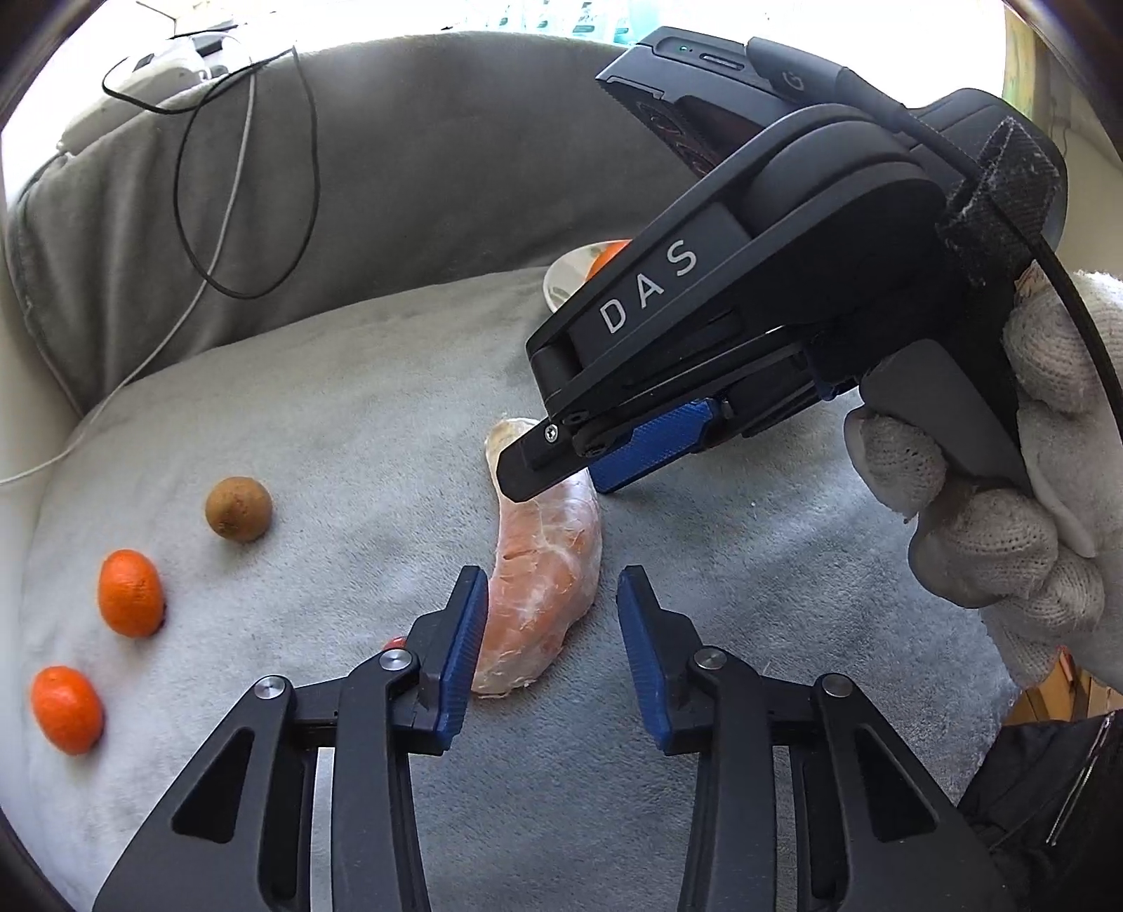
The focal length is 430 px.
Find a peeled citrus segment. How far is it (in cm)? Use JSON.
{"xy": [544, 582], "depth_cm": 12.5}
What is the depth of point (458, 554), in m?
0.153
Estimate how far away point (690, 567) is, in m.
0.154
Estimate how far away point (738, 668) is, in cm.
6.9
